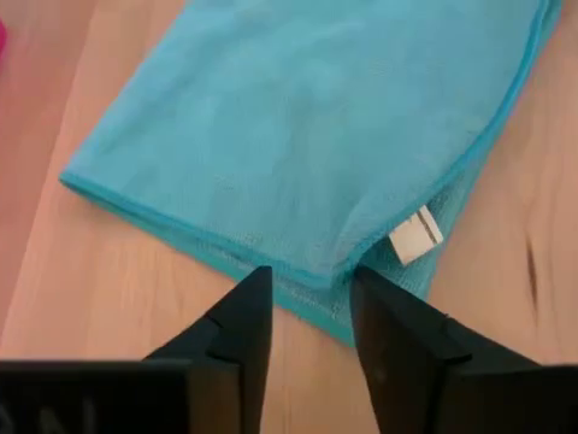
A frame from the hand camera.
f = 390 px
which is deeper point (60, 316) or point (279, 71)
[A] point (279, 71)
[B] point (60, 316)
A
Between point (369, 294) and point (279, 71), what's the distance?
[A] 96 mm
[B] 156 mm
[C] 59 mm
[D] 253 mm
B
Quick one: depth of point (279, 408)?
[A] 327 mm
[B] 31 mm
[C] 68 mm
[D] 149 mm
D
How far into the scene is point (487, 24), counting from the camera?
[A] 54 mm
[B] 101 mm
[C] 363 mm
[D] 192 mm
D
